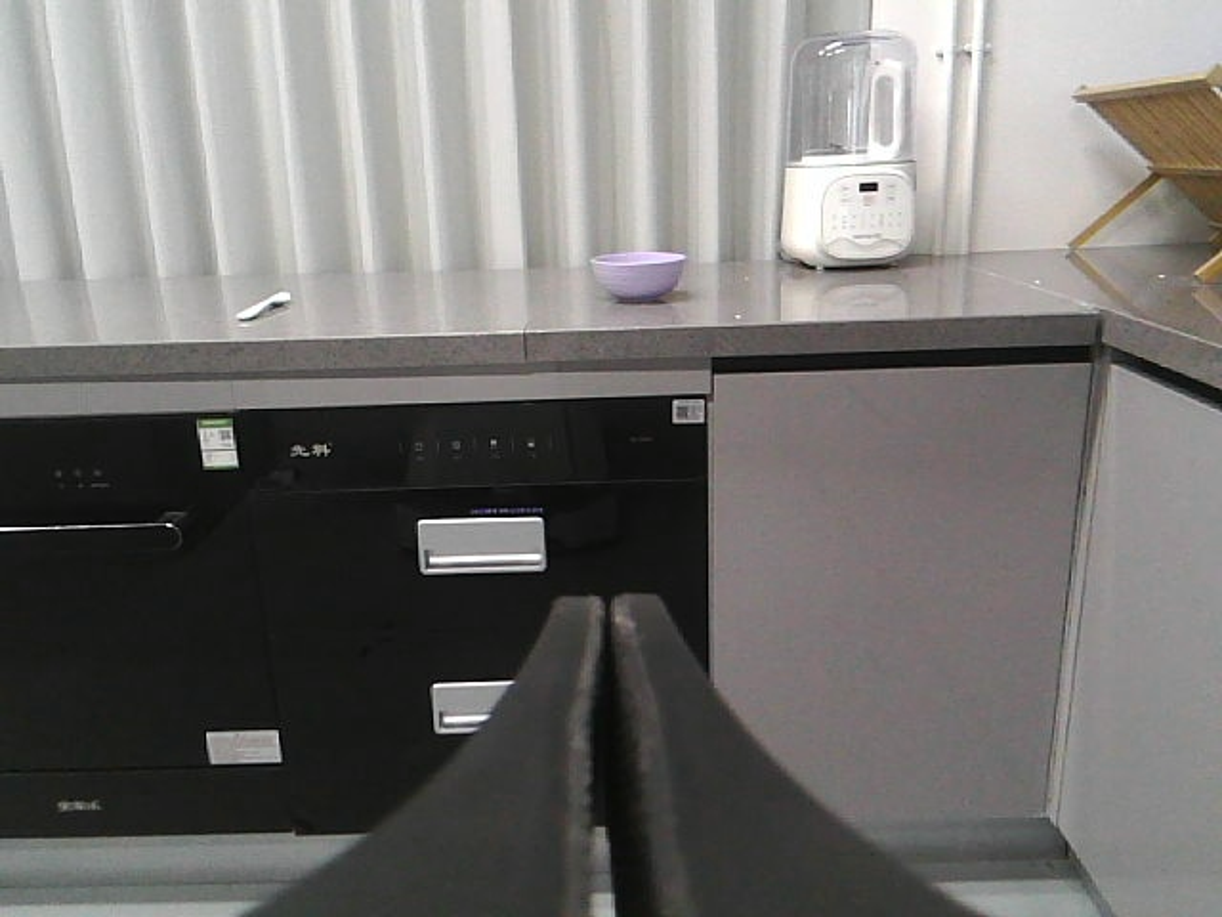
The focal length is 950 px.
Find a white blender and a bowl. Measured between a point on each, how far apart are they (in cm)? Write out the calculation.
White blender: pixel (850, 170), depth: about 149.4 cm
Bowl: pixel (631, 276), depth: about 127.4 cm
Offset across the image: about 40.2 cm
Depth offset = 149.4 - 127.4 = 22.0 cm
Straight-line distance = sqrt(offset across the image^2 + depth offset^2) = sqrt(40.2^2 + 22.0^2) = 45.8 cm
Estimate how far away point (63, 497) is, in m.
1.216
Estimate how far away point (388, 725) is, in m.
1.315
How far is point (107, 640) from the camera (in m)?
1.270
